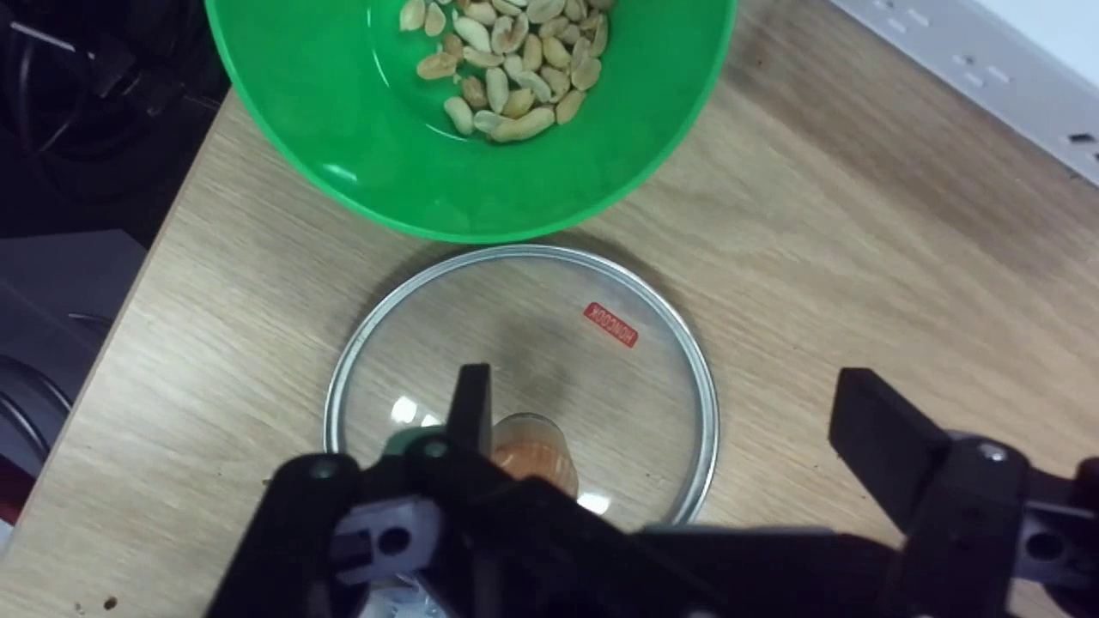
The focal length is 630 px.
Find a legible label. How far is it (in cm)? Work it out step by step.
Position in the image: (597, 314)
Endpoints: (587, 307), (635, 341)
Span in pixels = sqrt((635 - 587)^2 + (341 - 307)^2) = 59 px
Actual span: about 2.7 cm
Distance = focal length * actual span / span in pixels = 630 * 2.7 / 59 = 28.8 cm
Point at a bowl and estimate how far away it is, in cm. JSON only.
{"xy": [322, 57], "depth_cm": 21.9}
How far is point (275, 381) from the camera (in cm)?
27.5
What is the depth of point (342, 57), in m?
0.228
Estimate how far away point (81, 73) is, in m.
0.255
